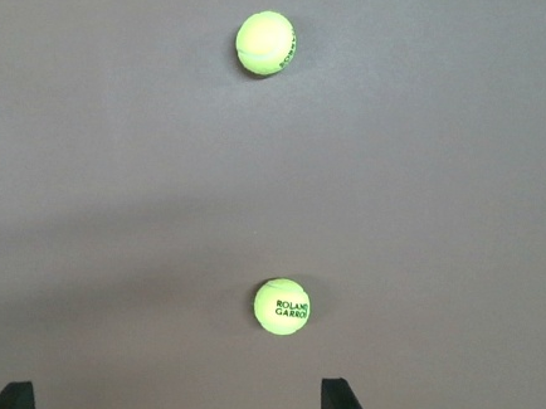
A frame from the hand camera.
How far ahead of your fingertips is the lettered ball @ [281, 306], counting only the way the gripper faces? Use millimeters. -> 405 millimeters
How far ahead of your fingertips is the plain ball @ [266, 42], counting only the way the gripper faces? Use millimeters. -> 387 millimeters
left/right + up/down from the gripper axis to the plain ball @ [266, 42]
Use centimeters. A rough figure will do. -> right: 7 centimeters, up: 20 centimeters
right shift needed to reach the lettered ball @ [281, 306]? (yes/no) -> yes
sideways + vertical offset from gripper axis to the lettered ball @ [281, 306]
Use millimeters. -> right: 99 millimeters, down: 101 millimeters
